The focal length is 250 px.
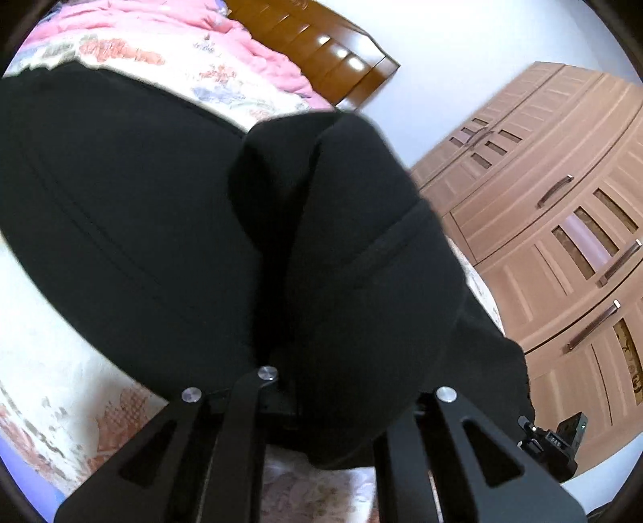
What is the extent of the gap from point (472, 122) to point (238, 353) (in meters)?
1.93

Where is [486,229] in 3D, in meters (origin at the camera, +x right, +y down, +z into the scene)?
(0.662, -0.142, 0.825)

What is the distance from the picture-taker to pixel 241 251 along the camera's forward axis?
135 millimetres

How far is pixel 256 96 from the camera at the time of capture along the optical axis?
0.31 metres

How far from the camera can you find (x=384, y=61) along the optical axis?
3.910 feet

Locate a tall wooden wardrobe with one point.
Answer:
(563, 200)

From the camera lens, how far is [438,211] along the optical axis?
1172 mm

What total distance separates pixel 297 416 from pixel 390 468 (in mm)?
37

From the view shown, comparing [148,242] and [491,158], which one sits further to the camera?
[491,158]

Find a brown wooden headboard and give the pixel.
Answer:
(321, 48)

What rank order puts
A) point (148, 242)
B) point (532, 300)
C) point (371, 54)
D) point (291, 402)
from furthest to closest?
1. point (371, 54)
2. point (532, 300)
3. point (148, 242)
4. point (291, 402)

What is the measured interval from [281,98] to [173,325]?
43.3 cm

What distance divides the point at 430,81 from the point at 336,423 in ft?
6.46

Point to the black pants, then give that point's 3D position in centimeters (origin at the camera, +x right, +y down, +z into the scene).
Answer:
[160,221], at (-8.1, -2.2, 10.5)

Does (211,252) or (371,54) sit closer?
(211,252)

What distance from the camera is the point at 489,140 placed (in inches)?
41.30

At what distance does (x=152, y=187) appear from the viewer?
0.11 m

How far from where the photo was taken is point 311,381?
0.08 m

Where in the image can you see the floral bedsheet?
(48, 342)

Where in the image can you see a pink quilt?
[181, 24]

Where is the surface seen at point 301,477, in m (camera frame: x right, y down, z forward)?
(-0.009, 0.098, 0.084)

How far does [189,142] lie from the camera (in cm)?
14.5
